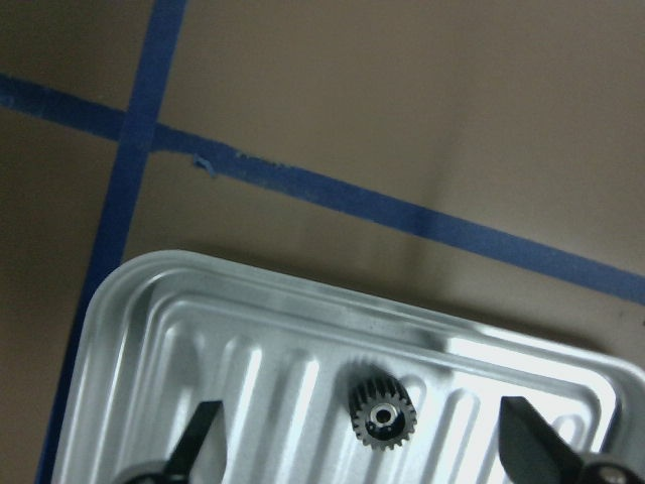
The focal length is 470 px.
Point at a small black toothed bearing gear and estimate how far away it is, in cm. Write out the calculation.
Pixel: (381, 408)
Edge pixels: (351, 422), (412, 402)
Size in the image = √((412 − 351)² + (422 − 402)²) = 64 px
True size ≈ 2.1 cm
Distance from the camera = focal length × true size ÷ size in the image = 470 × 2.1 ÷ 64 = 15.4 cm
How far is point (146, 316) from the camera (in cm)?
15.7
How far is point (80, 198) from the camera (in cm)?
15.4
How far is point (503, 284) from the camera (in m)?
0.16
